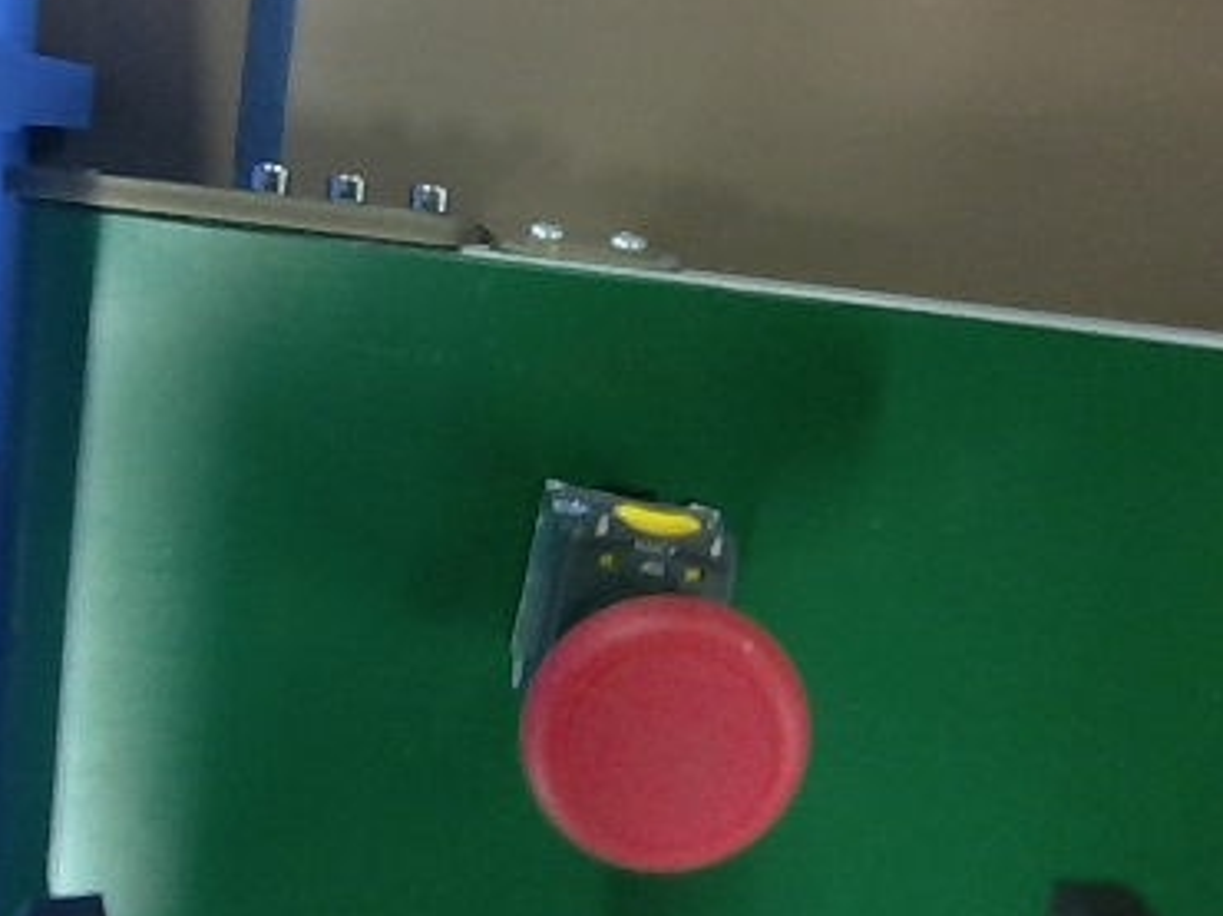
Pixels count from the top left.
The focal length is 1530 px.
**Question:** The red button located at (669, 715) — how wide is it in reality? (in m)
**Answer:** 0.042 meters

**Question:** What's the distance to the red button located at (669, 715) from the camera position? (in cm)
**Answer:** 23.0 centimeters

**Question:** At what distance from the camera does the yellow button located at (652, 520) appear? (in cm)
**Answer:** 26.3 centimeters

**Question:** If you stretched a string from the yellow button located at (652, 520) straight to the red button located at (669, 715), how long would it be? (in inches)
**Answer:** 1.7 inches

